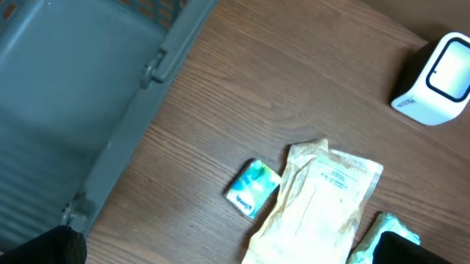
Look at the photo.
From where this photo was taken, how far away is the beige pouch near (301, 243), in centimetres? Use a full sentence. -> The camera sees the beige pouch near (301, 243) at a depth of 43.6 cm.
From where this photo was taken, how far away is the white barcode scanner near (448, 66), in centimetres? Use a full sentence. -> The camera sees the white barcode scanner near (448, 66) at a depth of 45.8 cm.
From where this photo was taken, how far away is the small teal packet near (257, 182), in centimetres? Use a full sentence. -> The camera sees the small teal packet near (257, 182) at a depth of 44.0 cm.
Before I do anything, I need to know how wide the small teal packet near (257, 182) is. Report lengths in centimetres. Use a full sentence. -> The small teal packet near (257, 182) is roughly 5.0 cm across.
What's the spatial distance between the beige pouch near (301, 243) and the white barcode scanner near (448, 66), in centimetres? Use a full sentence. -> In the real scene, the beige pouch near (301, 243) and the white barcode scanner near (448, 66) are separated by 34.8 cm, point to point.
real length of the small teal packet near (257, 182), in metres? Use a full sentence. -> Taking its longest dimension, the small teal packet near (257, 182) measures about 0.073 m.
